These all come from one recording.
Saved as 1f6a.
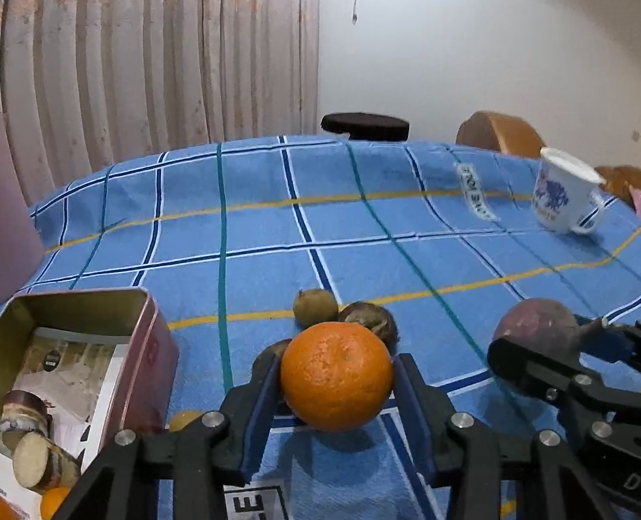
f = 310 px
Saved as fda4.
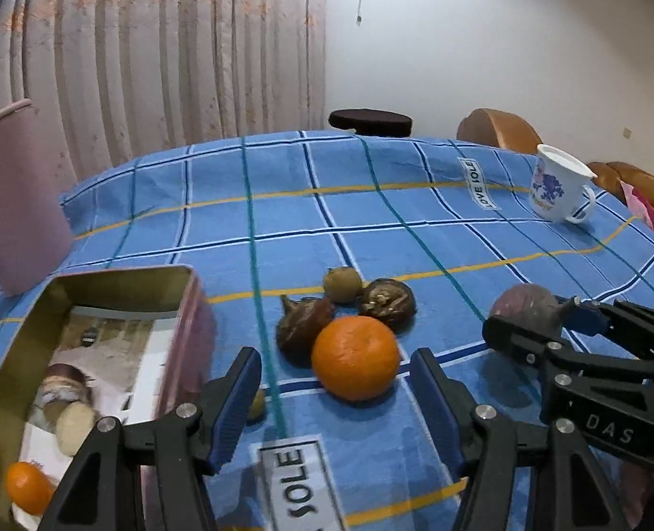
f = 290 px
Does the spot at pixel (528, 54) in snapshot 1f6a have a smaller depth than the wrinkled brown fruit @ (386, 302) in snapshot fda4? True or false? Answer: False.
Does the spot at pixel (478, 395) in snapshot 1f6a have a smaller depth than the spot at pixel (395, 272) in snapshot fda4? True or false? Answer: True.
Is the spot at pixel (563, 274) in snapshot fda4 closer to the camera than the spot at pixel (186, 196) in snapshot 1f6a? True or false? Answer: True.
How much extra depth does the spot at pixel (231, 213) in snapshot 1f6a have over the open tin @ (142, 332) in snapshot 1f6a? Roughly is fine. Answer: 18 centimetres.
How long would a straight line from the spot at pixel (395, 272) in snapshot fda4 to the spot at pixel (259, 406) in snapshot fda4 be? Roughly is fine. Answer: 15 centimetres.
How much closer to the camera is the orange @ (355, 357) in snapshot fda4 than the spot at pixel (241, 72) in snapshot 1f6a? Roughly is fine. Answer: 128 centimetres.
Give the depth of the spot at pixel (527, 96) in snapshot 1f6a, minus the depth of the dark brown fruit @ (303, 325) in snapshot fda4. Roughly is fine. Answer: 161 centimetres.
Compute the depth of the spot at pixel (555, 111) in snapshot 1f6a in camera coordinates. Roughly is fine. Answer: 173 centimetres.
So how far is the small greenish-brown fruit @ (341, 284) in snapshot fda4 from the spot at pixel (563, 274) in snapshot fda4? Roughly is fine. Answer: 24 centimetres.
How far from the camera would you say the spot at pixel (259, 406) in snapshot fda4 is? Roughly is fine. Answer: 14 centimetres.
